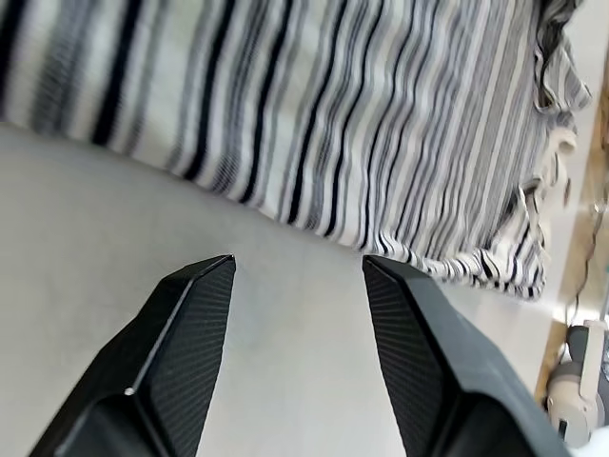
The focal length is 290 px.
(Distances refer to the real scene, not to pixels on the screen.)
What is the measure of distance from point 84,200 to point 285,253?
0.228 feet

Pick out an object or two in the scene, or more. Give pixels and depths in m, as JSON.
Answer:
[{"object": "hem", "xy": [282, 211], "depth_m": 0.110}]

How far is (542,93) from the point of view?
248mm

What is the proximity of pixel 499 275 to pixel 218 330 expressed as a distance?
0.769 feet

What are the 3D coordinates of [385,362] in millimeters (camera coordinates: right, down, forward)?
(23, 32, 80)

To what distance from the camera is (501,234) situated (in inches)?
9.36

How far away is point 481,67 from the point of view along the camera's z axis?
0.185 meters

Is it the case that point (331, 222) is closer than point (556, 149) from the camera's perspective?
Yes

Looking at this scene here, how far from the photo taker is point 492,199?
8.74 inches

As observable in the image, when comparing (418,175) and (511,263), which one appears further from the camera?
(511,263)

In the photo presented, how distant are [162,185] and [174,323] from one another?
0.161 ft

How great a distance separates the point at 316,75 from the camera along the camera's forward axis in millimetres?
102

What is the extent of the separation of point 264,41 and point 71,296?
0.313ft

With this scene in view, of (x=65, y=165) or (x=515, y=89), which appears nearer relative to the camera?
(x=65, y=165)

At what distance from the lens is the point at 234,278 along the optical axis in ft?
0.339

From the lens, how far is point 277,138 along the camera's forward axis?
101 mm

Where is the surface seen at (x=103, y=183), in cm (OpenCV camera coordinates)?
(-5.7, -1.8, 8.3)

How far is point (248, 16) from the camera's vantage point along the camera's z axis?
8.4 centimetres
